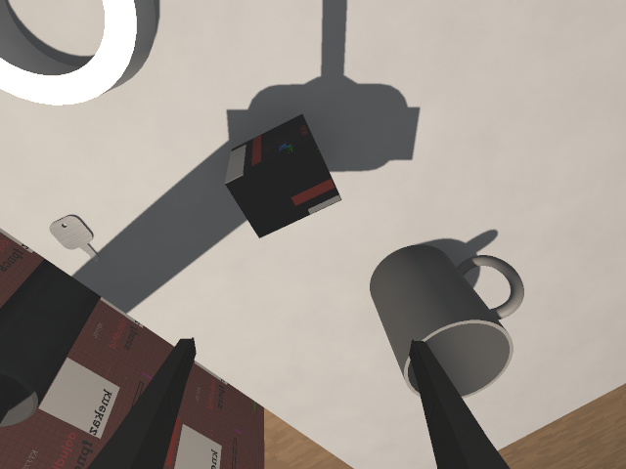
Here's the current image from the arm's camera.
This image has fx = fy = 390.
Is the box near x=280, y=177 nearer to the point the photo was taken from than the mug near x=440, y=302? Answer in JSON.
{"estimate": true}

The spot at x=317, y=455 or the key near x=73, y=234, which one's closer? Answer in JSON.
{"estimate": "key near x=73, y=234"}

am i right that the spot at x=440, y=266 is further from camera than the spot at x=149, y=42
Answer in JSON.
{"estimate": true}

